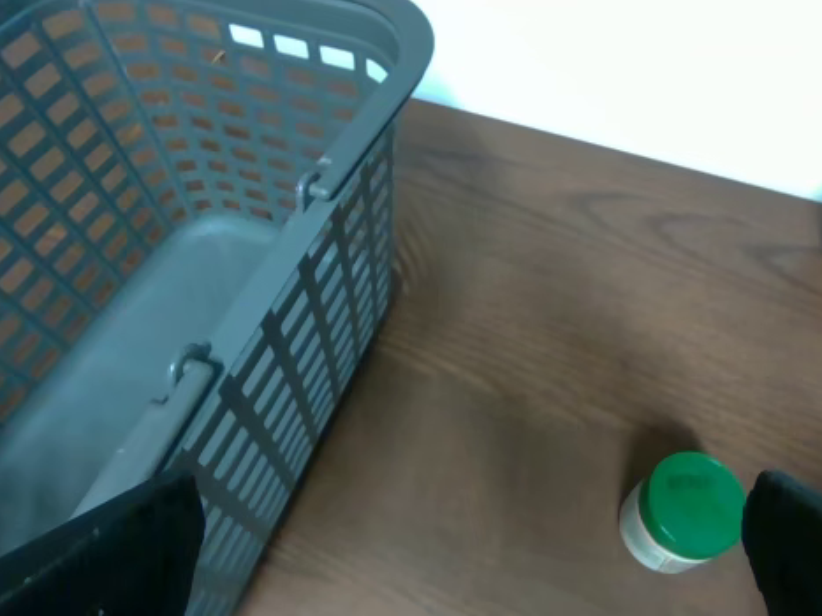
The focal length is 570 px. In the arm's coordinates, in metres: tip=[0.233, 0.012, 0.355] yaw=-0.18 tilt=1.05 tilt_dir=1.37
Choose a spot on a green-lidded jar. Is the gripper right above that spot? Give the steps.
Green-lidded jar: at (682, 509)
Spot straight below the gripper: below the image
Offset right in the image ≈ 0.154 m
Offset up in the image ≈ 0.072 m
Image right, in the arm's axes = (cos(yaw), sin(yaw)) = (cos(-0.18), sin(-0.18)) = (0.984, -0.179)
Image up, in the arm's axes = (-sin(yaw), cos(yaw)) = (0.179, 0.984)
Move = offset right × image right + offset up × image up = 0.154 × (0.984, -0.179) + 0.072 × (0.179, 0.984) = (0.164, 0.043) m
Target = tip + move = (0.233, 0.012) + (0.164, 0.043) = (0.397, 0.055) m
Distance to move = √(0.164² + 0.043²) = 0.170 m
Lined up (within 0.02 m)? 0.170 ≥ 0.02, so no
